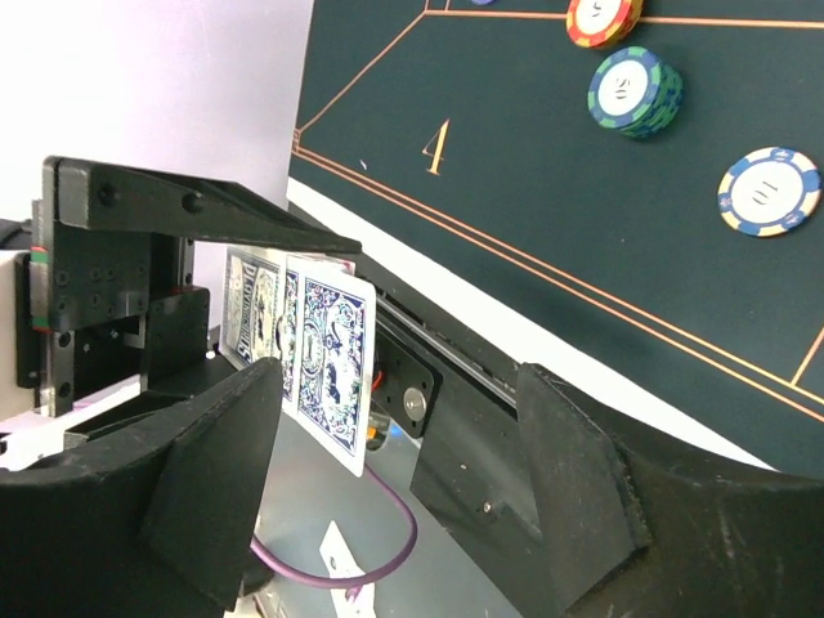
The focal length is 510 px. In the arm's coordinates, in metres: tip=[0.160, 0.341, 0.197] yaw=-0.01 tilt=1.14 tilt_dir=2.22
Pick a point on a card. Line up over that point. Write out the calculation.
Card: at (336, 303)
Going straight down, the gripper lands at: (696, 329)
Error right in the picture ≈ -0.030 m
Error up in the picture ≈ 0.019 m
Picture right, in the arm's axes = (cos(yaw), sin(yaw)) = (cos(-0.01), sin(-0.01)) = (1.000, -0.010)
Picture up, in the arm's axes = (-sin(yaw), cos(yaw)) = (0.010, 1.000)
Move = error right × picture right + error up × picture up = -0.030 × (1.000, -0.010) + 0.019 × (0.010, 1.000) = (-0.030, 0.019) m
Target = tip + move = (0.160, 0.341) + (-0.030, 0.019) = (0.130, 0.360) m
Distance to move = √((-0.030)² + 0.019²) = 0.036 m
Lined up to begin with (within 0.02 m)? 0.036 ≥ 0.02, so no
